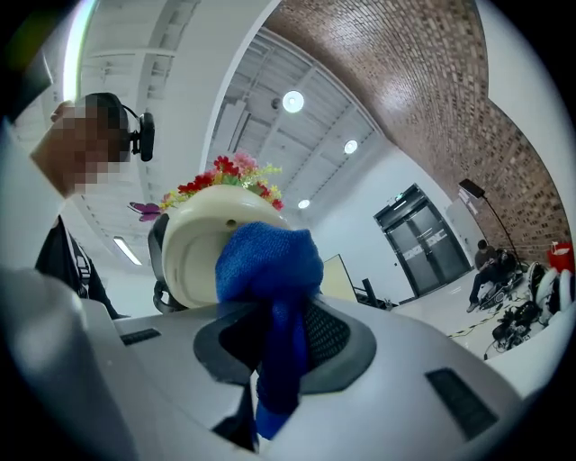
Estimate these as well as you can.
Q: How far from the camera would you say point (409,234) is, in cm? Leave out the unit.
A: 353.0
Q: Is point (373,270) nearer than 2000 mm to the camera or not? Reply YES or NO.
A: NO
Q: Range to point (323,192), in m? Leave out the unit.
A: 6.532
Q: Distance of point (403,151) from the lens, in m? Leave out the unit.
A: 3.561
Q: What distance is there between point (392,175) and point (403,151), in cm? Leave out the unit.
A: 95.2
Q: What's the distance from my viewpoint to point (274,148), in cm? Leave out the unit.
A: 444.6
